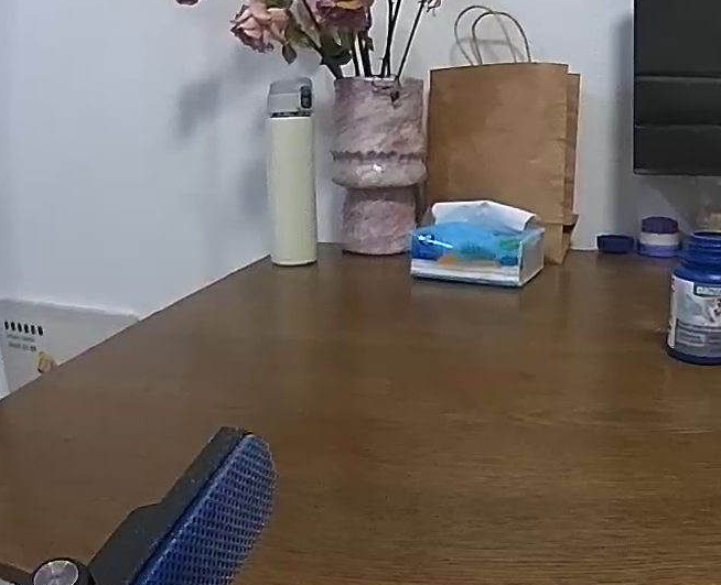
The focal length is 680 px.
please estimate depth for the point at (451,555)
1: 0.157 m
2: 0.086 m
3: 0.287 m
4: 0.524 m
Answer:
3
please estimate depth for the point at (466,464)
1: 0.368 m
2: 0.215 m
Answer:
1
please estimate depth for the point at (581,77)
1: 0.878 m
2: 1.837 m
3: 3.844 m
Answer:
1
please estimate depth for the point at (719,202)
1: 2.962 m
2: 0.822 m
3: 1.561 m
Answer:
2
